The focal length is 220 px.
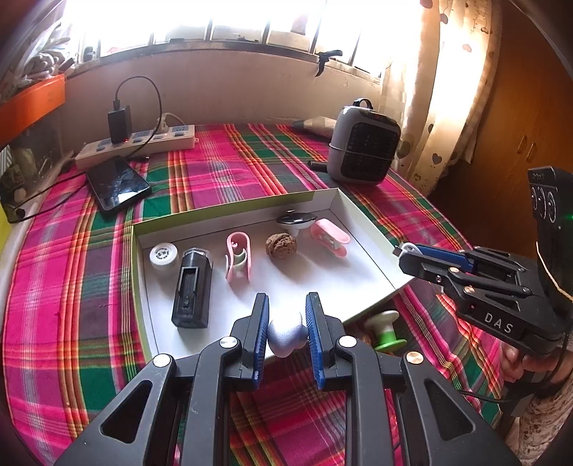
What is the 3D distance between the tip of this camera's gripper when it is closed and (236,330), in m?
0.049

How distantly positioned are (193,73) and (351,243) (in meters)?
0.502

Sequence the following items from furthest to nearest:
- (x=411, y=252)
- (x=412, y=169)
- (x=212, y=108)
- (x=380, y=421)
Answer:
(x=412, y=169) → (x=212, y=108) → (x=411, y=252) → (x=380, y=421)

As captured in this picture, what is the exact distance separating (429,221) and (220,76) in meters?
0.554

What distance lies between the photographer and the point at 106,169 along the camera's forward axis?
25.7 centimetres

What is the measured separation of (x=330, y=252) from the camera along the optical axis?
241 mm

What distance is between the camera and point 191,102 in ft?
1.359

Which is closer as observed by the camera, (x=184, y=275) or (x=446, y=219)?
(x=184, y=275)

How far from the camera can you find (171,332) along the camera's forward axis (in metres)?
0.146

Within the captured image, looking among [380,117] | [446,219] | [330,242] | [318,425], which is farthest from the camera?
[446,219]

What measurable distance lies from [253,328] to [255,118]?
568 millimetres

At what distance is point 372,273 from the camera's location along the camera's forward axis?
23.1 centimetres

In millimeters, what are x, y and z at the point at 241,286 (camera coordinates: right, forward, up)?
(-40, 190, -38)

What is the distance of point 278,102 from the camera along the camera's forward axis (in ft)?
1.657

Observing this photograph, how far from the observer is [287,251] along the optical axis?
20.4 cm

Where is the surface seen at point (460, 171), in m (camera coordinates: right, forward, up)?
(0.813, 0.761, 0.341)

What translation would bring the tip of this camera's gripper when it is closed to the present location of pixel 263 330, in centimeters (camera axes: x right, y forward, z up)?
(-1.0, -4.1, -0.2)

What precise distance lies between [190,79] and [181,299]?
50.0cm

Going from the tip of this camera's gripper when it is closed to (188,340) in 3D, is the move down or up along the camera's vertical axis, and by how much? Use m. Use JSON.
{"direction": "down", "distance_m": 0.039}

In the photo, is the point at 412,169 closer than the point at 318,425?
No

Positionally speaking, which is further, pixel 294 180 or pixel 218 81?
pixel 218 81

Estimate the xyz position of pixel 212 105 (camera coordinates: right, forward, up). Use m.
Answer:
(-0.181, 0.443, 0.339)

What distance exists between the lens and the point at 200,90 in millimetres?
402

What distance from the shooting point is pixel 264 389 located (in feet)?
0.444

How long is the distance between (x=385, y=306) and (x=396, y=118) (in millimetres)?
512

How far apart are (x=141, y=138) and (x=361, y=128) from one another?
0.380m

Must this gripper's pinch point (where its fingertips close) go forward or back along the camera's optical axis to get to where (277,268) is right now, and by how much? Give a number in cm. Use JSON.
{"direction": "forward", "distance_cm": 8.1}
